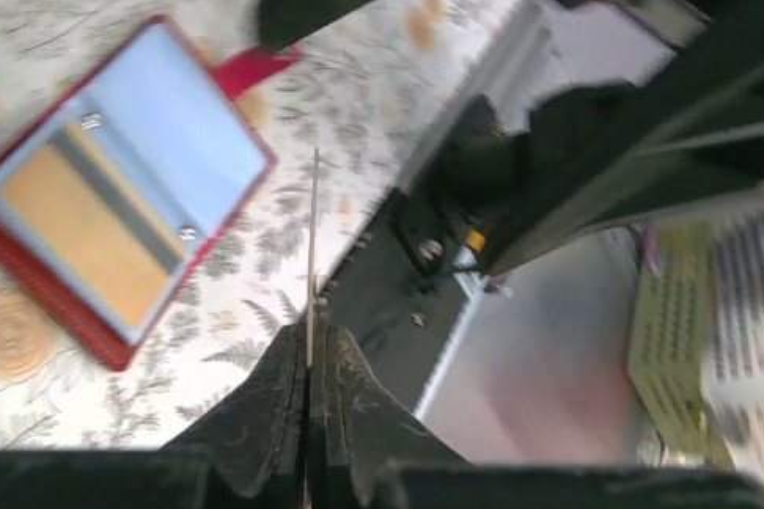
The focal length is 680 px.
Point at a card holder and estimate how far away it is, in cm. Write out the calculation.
Position in the image: (106, 201)
Opposite edges: (59, 104), (209, 247)
Size in the image = sqrt((209 - 59)^2 + (247 - 104)^2) = 207 px
Physical size: about 10.0 cm
Distance = focal length * physical size / size in the image = 680 * 10.0 / 207 = 32.9 cm
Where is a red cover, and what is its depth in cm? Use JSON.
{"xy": [91, 335], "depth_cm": 29.9}
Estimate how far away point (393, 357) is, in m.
0.47
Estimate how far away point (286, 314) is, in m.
0.40
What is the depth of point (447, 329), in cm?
52.2
